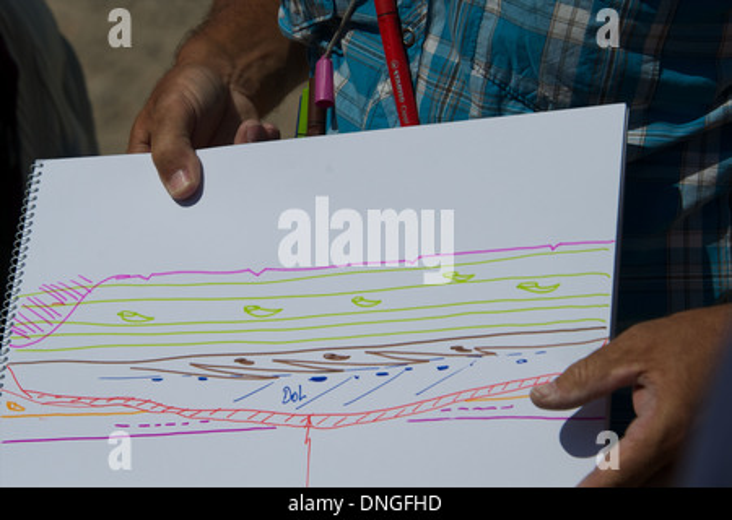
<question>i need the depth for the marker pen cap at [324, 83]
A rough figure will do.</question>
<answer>Roughly 0.61m</answer>
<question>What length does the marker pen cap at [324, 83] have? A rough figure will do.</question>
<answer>Roughly 0.03m</answer>
